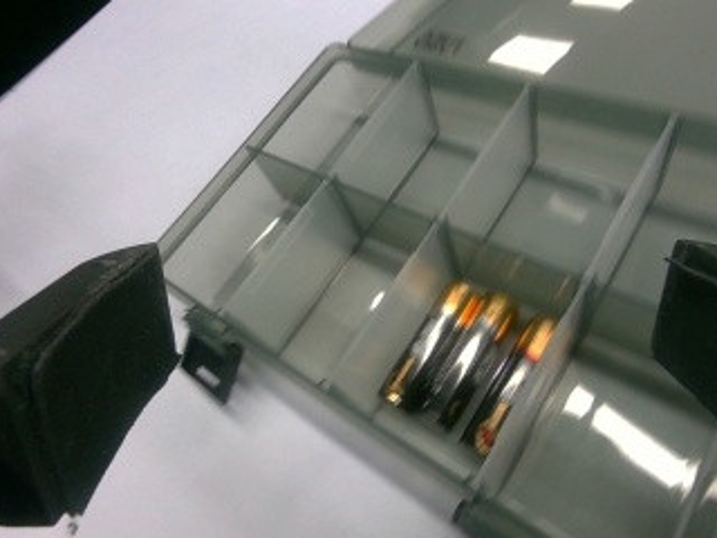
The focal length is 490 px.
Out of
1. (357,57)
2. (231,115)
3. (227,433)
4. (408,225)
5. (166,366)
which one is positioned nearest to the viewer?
(166,366)

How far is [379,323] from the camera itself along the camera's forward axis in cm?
14.9

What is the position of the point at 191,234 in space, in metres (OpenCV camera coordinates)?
(-0.066, -0.014, 0.196)

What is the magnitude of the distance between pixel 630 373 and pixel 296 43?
0.868 feet

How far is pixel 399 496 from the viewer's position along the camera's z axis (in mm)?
158

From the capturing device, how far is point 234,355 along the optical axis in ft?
0.575

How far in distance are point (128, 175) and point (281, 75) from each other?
10.9 centimetres

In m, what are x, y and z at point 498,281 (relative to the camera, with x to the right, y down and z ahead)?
(0.048, 0.004, 0.164)

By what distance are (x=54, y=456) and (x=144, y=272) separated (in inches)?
1.20

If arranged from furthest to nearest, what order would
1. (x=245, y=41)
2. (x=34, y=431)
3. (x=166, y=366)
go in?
(x=245, y=41), (x=166, y=366), (x=34, y=431)

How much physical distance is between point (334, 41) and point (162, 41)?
0.152 metres

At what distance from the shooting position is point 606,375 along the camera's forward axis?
0.509 feet

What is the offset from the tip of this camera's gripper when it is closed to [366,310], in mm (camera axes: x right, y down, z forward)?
(-10, 10, 83)

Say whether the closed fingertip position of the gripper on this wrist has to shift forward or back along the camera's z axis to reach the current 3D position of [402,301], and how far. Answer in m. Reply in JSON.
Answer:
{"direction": "forward", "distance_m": 0.043}

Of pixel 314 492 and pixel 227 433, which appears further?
pixel 227 433

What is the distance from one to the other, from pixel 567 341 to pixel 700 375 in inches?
2.85

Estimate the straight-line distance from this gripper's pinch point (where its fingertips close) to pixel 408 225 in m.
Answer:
0.060

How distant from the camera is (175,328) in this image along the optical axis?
0.737 ft

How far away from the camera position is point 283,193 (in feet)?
0.756

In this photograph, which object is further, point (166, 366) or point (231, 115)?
point (231, 115)

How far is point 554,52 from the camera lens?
9.16 inches

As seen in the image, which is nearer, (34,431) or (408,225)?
(34,431)

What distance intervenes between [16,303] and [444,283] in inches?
9.17

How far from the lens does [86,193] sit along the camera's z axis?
11.69 inches

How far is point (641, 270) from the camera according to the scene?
0.549 ft

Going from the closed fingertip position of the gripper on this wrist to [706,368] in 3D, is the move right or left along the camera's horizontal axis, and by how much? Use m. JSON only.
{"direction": "right", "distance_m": 0.041}

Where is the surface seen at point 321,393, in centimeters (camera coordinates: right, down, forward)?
(-1.1, 3.6, 14.1)
